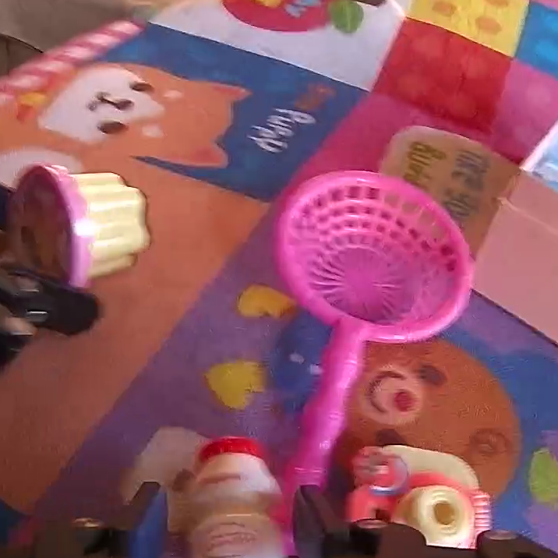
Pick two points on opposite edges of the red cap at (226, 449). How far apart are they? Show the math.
True size ≈ 1.9 cm
Opposite edges: (198, 451), (262, 447)
Apparent size = √((262 − 198)² + (451 − 447)²) = 64 px
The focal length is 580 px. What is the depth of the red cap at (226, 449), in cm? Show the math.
Distance from the camera = focal length × true size ÷ apparent size = 580 × 1.9 ÷ 64 = 17.2 cm
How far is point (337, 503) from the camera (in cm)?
18.5
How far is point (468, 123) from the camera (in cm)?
39.5
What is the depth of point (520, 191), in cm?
21.7
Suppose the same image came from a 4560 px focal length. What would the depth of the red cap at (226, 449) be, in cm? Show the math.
Distance from the camera = focal length × true size ÷ apparent size = 4560 × 1.9 ÷ 64 = 135.4 cm
